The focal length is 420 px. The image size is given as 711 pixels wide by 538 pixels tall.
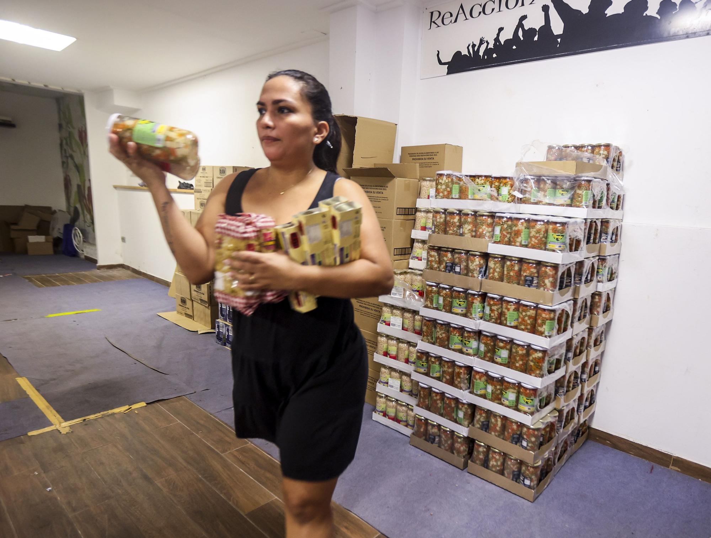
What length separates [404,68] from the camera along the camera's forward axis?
9.48 ft

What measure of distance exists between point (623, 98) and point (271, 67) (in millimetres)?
3011

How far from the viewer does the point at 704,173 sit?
6.52ft

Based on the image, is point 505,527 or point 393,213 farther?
point 393,213

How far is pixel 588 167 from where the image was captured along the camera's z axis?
6.52 ft

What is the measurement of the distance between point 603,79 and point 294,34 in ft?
7.88

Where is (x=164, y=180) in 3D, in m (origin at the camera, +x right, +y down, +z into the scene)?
(-0.46, -0.21, 1.00)

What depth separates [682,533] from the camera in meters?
1.74

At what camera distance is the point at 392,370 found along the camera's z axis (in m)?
2.48

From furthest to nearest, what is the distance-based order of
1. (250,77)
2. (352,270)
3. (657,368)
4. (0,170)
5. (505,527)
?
1. (0,170)
2. (250,77)
3. (657,368)
4. (505,527)
5. (352,270)

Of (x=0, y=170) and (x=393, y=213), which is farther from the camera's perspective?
(x=0, y=170)

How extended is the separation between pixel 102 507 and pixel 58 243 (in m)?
8.14

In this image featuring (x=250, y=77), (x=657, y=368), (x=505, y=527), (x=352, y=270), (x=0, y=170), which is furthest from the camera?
(x=0, y=170)

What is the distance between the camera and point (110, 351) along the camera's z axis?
132 inches

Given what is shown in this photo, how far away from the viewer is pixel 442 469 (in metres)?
2.11

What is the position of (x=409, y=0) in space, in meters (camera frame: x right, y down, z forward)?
(0.36, -1.79, 2.79)

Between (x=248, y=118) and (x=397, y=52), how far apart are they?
1.95 metres

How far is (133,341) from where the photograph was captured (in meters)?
3.60

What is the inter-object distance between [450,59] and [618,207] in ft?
4.69

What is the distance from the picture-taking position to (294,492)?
1.02 meters

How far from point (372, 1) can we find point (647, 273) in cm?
243

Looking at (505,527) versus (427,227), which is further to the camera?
(427,227)

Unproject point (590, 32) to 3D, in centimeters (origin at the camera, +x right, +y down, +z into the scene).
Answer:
(124, -125, 221)
